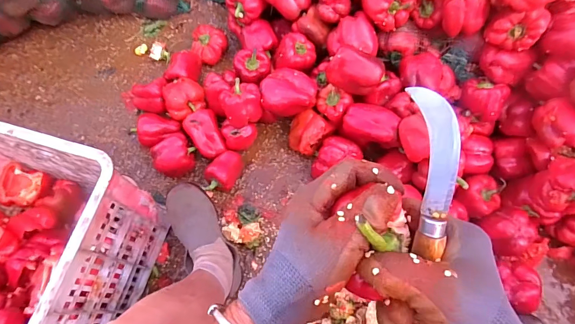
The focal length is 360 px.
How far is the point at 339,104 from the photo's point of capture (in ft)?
2.42

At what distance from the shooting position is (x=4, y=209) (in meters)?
0.77

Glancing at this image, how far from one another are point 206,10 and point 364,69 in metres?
0.55

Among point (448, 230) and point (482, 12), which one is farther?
point (482, 12)

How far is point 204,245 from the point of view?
0.65 m

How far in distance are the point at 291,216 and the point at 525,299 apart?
0.60 metres

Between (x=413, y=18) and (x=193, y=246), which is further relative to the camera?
(x=413, y=18)

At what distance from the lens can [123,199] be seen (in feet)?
1.90

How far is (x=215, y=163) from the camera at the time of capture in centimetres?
76.8

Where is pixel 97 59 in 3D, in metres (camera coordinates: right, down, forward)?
(-0.498, -0.269, 0.952)

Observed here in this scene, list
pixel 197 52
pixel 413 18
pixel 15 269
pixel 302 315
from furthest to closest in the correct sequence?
1. pixel 197 52
2. pixel 413 18
3. pixel 15 269
4. pixel 302 315

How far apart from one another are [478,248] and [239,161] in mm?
603

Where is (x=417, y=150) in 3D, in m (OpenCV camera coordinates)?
(0.237, -0.020, 0.664)

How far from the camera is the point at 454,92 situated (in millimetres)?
745

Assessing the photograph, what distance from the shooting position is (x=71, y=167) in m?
0.64

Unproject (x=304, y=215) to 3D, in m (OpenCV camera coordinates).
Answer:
(0.012, 0.039, 0.262)

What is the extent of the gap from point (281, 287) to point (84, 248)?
36.9cm

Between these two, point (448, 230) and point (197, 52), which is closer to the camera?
point (448, 230)

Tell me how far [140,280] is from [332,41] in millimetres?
624

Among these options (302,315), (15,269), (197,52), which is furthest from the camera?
(197,52)

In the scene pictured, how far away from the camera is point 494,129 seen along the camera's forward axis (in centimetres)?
78.4

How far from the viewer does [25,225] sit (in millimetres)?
664

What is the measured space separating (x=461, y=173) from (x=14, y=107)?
1065 millimetres
